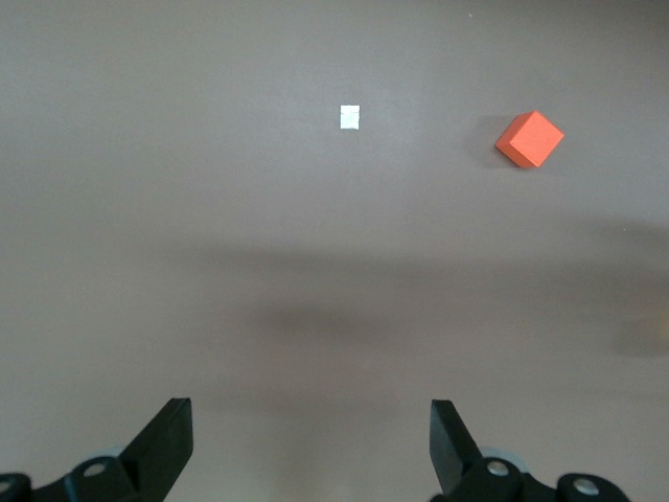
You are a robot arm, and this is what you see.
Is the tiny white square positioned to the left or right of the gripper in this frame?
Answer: right
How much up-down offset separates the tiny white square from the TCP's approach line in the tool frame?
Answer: 20.6 cm up
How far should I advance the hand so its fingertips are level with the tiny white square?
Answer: ~38.2 cm
